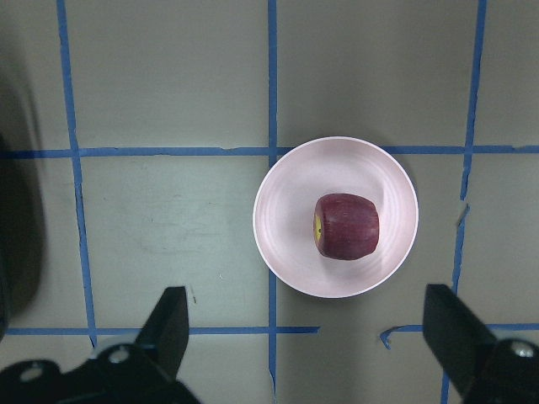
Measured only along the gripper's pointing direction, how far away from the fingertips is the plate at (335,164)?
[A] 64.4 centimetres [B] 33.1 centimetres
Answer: B
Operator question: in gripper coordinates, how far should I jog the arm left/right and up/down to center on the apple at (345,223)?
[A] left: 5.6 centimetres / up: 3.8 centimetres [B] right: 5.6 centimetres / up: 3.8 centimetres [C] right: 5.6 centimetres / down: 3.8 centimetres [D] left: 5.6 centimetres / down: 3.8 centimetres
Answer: C
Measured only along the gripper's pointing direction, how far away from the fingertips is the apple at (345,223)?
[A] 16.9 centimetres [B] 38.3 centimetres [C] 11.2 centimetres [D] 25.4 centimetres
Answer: D
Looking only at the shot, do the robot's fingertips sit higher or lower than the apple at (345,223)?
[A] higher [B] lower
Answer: B
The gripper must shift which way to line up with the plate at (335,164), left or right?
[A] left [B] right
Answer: B
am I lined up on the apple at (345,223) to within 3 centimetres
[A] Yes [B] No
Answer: B
